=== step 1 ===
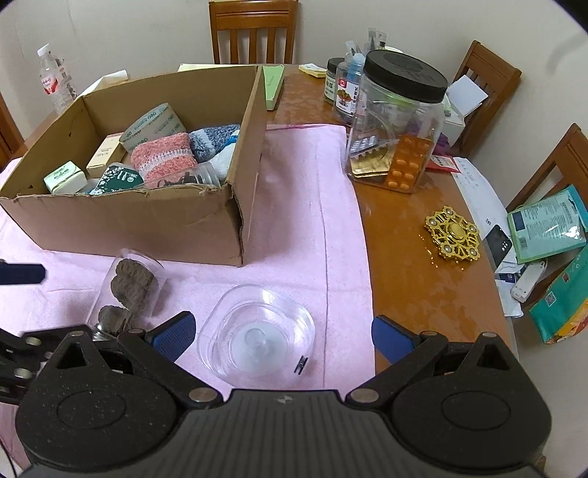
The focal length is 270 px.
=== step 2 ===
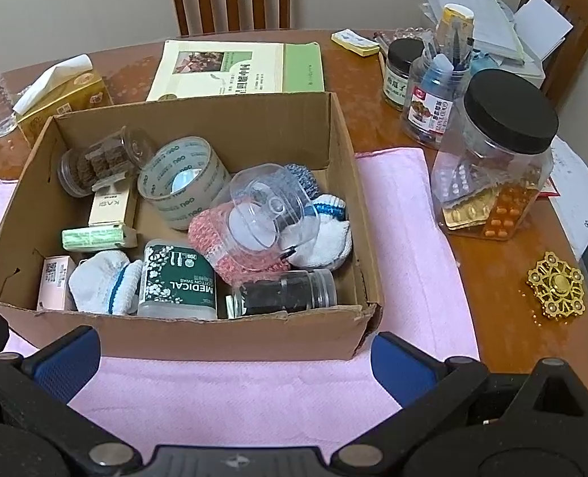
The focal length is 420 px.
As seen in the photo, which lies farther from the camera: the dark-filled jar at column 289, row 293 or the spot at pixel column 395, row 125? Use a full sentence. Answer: In this photo, of the dark-filled jar at column 289, row 293 and the spot at pixel column 395, row 125, the more distant one is the spot at pixel column 395, row 125.
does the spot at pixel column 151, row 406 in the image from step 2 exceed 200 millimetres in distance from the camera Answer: yes
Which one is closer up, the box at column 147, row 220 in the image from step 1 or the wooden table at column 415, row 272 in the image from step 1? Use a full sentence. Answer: From the camera's viewpoint, the closer of the box at column 147, row 220 in the image from step 1 and the wooden table at column 415, row 272 in the image from step 1 is the box.
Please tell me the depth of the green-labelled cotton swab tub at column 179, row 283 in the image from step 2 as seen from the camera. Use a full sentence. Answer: Relative to the camera, the green-labelled cotton swab tub at column 179, row 283 in the image from step 2 sits at a depth of 323 millimetres.
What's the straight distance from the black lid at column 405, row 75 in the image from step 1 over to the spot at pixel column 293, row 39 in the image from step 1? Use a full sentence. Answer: The real-world distance between the black lid at column 405, row 75 in the image from step 1 and the spot at pixel column 293, row 39 in the image from step 1 is approximately 1059 millimetres.
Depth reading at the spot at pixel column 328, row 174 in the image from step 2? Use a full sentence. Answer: Along the camera's viewing axis, the spot at pixel column 328, row 174 in the image from step 2 is 448 millimetres out.
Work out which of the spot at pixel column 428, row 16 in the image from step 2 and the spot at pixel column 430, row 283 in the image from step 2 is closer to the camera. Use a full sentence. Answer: The nearer to the camera, of the spot at pixel column 428, row 16 in the image from step 2 and the spot at pixel column 430, row 283 in the image from step 2, is the spot at pixel column 430, row 283 in the image from step 2.
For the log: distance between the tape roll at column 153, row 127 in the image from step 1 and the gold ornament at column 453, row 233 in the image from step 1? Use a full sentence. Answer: Measured in 3D, the distance from the tape roll at column 153, row 127 in the image from step 1 to the gold ornament at column 453, row 233 in the image from step 1 is 363 millimetres.
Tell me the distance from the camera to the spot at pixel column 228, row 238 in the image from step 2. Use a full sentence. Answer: Relative to the camera, the spot at pixel column 228, row 238 in the image from step 2 sits at a depth of 335 millimetres.
